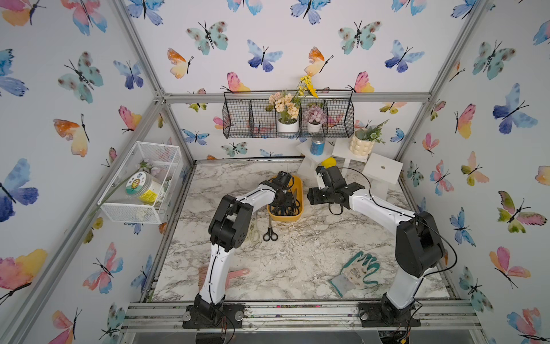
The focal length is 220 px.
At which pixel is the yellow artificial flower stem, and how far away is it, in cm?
(306, 84), 83.3 cm
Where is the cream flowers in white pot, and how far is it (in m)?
(287, 107), 0.822 m
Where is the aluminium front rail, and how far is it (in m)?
(452, 315), 0.766 m
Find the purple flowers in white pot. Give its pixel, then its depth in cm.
(314, 116), 89.6 cm
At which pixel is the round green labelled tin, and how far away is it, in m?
(147, 187), 0.645 m
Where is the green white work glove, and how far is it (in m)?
(353, 275), 0.828 m
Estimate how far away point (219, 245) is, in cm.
60.4
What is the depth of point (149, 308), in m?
0.783
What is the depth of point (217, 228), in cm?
59.2
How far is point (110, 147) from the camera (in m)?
0.724
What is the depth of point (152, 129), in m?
0.851
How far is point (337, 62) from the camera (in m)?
0.876
